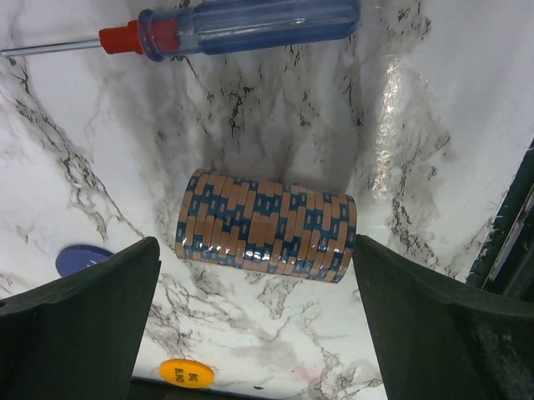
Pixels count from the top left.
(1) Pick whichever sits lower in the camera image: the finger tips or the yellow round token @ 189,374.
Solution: the yellow round token @ 189,374
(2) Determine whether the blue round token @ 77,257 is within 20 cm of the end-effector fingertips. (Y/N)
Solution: Y
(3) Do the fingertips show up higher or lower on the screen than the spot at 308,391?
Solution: higher
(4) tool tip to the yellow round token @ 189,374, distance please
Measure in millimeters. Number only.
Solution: 203
